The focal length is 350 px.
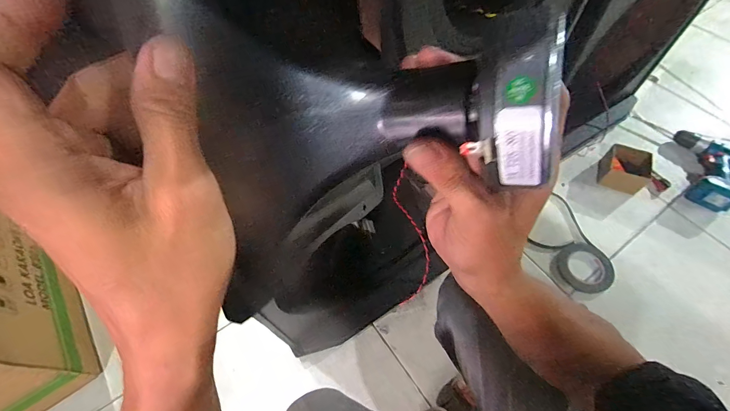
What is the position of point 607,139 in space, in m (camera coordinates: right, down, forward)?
(0.712, -0.193, 1.026)

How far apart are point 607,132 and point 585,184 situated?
0.192 m

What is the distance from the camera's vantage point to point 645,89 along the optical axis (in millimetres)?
1213

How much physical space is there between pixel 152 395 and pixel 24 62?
0.469 feet

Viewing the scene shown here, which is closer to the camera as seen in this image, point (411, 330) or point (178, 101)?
point (178, 101)

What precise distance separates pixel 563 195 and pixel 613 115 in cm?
31.6

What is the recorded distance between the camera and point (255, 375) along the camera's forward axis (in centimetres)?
74.2

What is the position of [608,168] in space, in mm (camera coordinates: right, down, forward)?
(669, -102, 962)

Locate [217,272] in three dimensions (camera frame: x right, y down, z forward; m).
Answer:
(-0.061, 0.028, 0.143)

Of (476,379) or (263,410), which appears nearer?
(476,379)

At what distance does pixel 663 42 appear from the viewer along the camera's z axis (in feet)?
2.896

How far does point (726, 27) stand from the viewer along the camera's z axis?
1379 mm

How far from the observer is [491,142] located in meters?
0.143

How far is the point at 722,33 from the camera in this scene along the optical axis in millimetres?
1403

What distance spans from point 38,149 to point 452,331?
45.4 centimetres

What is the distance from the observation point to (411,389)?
2.362ft

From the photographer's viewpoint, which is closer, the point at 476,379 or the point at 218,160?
the point at 218,160

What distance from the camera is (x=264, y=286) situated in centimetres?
21.0

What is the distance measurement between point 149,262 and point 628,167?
3.783ft

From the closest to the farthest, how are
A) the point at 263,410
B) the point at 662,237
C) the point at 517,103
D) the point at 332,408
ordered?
1. the point at 517,103
2. the point at 332,408
3. the point at 263,410
4. the point at 662,237

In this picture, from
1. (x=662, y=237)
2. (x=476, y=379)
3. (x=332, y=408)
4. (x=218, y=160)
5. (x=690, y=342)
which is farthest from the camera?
(x=662, y=237)

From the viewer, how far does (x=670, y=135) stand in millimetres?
1055

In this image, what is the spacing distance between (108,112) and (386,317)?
72.2cm
